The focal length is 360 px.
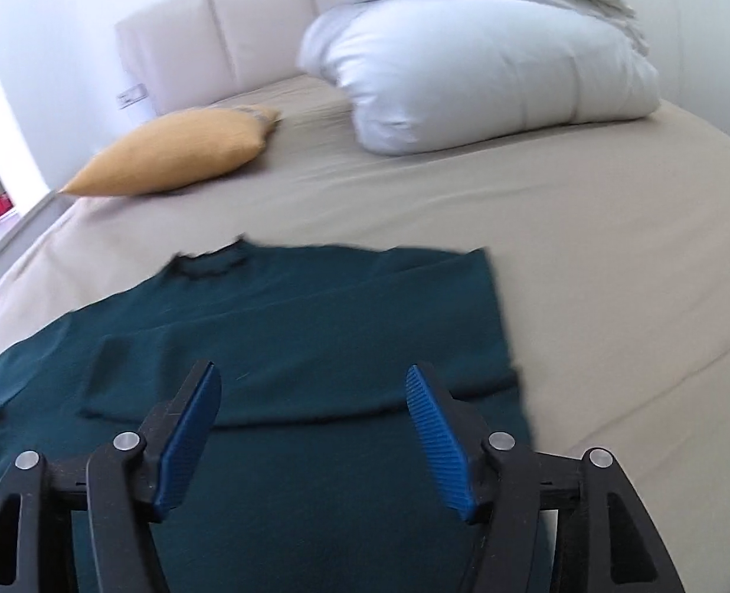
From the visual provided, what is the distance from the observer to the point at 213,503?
21.0 cm

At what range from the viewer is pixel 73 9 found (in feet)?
3.682

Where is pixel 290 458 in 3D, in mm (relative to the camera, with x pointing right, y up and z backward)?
(-49, -114, -234)

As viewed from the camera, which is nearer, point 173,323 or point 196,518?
point 196,518

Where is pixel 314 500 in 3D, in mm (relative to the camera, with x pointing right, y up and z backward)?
(-28, -133, -209)

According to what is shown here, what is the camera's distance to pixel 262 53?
1481 mm

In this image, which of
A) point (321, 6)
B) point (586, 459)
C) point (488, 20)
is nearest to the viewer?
point (586, 459)

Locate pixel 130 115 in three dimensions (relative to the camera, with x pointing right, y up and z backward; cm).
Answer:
(-143.2, 113.4, -171.8)

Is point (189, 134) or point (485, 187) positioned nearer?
point (485, 187)

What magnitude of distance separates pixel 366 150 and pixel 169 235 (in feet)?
1.200

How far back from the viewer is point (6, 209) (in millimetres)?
1495

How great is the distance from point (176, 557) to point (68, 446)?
174 mm

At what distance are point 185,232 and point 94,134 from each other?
208.5 centimetres

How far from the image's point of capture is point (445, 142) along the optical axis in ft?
1.751

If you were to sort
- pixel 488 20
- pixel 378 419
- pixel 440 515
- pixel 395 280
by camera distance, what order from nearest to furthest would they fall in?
1. pixel 440 515
2. pixel 378 419
3. pixel 395 280
4. pixel 488 20

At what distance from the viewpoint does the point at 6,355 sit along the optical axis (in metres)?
0.345

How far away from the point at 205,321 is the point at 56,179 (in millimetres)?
2239

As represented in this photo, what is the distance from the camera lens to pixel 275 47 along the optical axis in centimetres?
146.3

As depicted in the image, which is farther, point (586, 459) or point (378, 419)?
point (378, 419)

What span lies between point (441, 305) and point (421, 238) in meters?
0.110

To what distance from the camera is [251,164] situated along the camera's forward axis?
0.684 metres

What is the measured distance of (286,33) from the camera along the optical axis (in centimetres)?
141.8

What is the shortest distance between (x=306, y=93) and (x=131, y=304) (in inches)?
43.43
